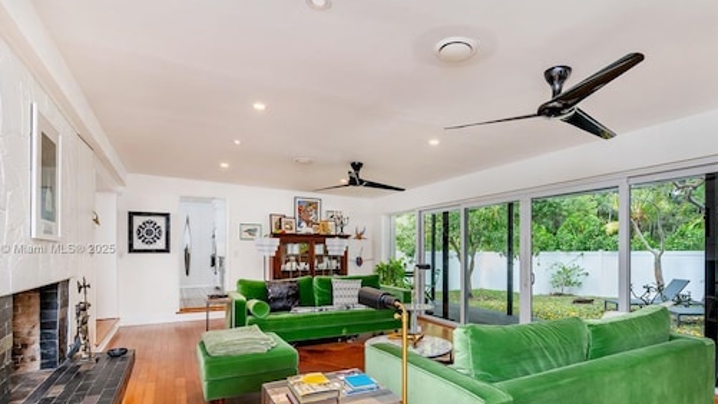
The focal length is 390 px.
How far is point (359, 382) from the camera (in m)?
1.889
